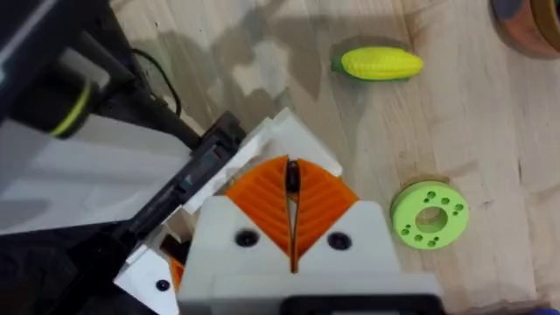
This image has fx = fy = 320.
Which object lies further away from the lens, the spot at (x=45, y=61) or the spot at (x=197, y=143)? the spot at (x=197, y=143)
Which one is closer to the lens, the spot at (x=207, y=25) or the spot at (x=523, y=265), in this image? the spot at (x=207, y=25)
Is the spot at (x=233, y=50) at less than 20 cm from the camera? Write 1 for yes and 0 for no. 0
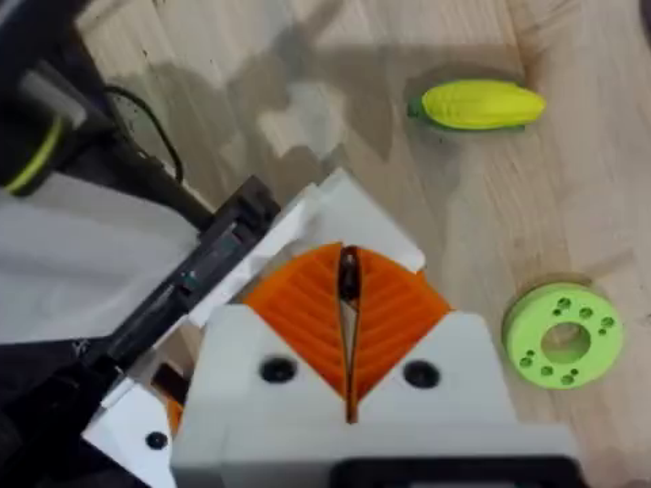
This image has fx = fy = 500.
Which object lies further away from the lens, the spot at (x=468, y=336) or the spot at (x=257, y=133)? the spot at (x=257, y=133)
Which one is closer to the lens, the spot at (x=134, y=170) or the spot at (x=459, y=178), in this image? the spot at (x=134, y=170)
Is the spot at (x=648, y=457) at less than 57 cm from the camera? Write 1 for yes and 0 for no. 1
